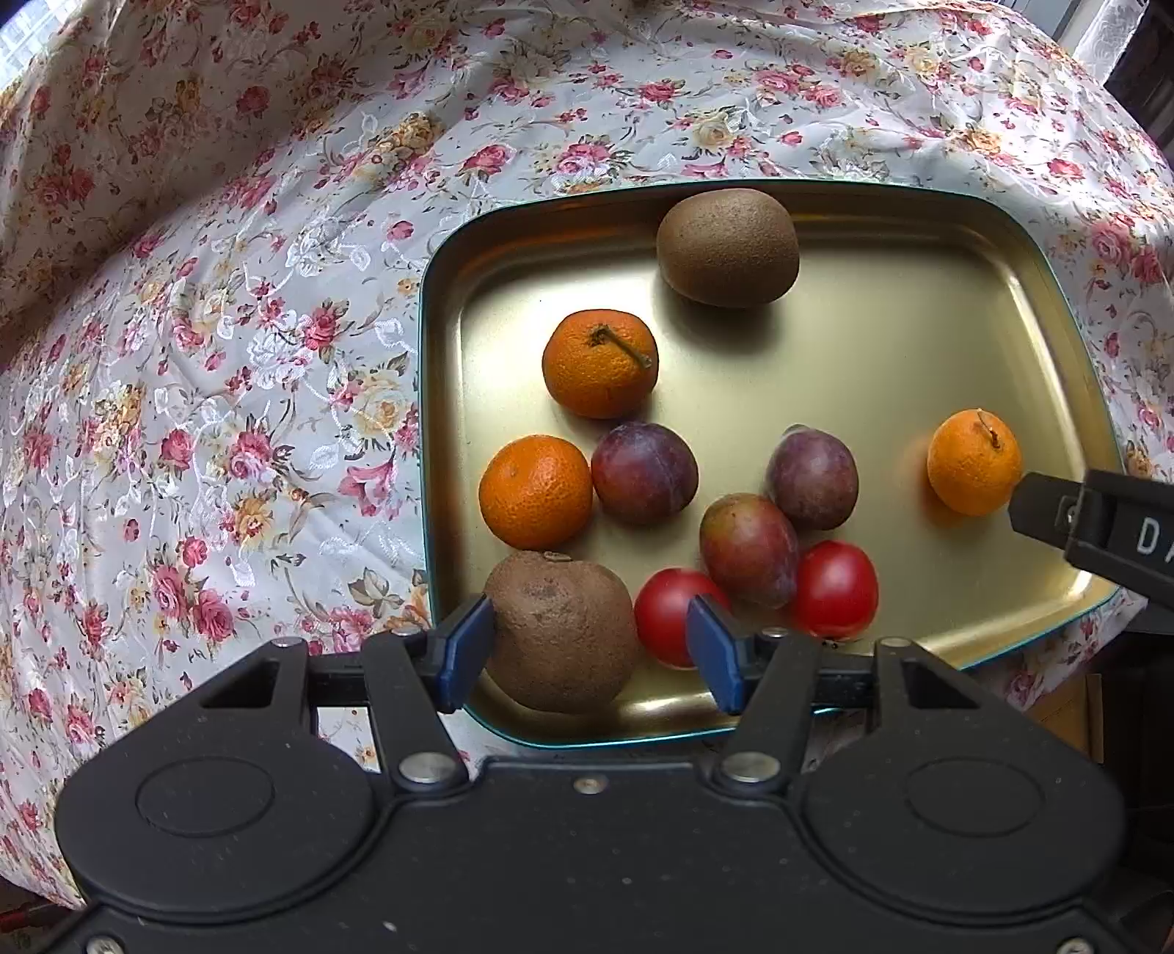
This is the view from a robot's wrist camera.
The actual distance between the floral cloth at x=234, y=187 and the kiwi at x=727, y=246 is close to 32.2 centimetres.
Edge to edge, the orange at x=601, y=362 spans 4.2 centimetres.
